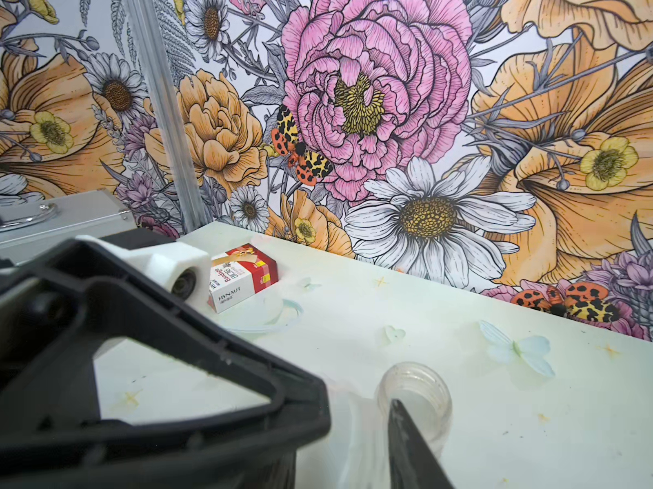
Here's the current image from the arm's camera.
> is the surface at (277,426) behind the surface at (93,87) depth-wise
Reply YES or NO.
NO
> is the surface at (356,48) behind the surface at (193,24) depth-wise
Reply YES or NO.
NO
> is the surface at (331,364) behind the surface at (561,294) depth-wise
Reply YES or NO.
NO
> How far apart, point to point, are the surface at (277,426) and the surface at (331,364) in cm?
35.3 centimetres
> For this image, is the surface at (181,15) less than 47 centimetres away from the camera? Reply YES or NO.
NO
